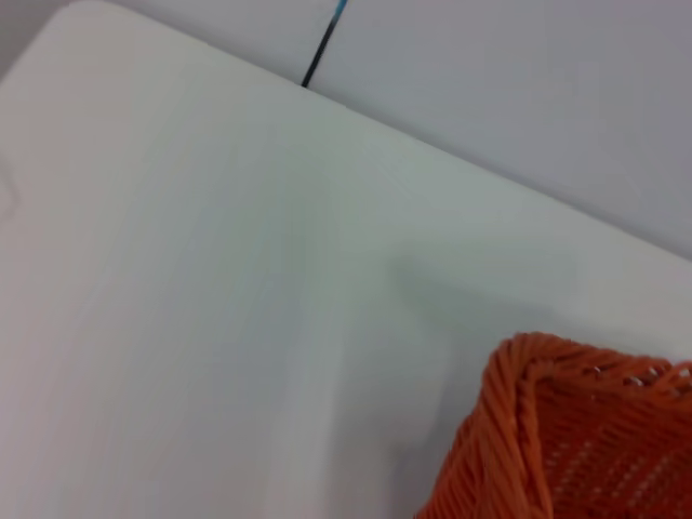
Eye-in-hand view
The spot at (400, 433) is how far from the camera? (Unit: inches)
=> I'd estimate 12.8 inches.
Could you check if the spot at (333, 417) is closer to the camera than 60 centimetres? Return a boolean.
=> true
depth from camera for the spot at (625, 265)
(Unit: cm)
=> Its depth is about 47.8 centimetres.
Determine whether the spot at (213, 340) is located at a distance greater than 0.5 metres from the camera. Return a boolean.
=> false
